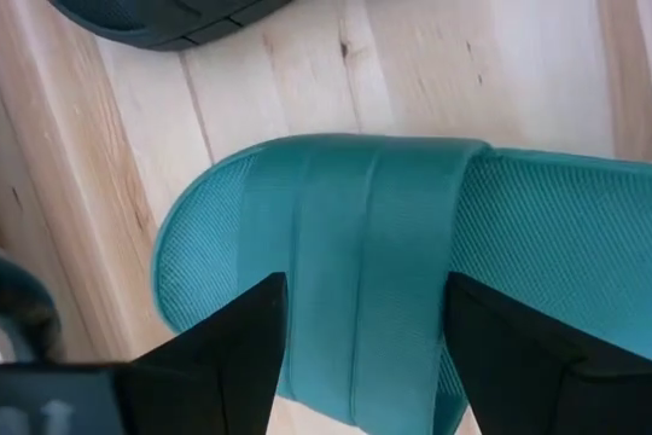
What horizontal-and-vertical displacement aligns the gripper with the wide strap at pixel (362,242)? Answer in a sentence. Move the gripper 0.001 metres to the left and 0.012 metres up.
What advance is still needed to bring the fingertips level with the wide strap at pixel (362,242)? Tell me briefly. Roughly 0.007 metres.
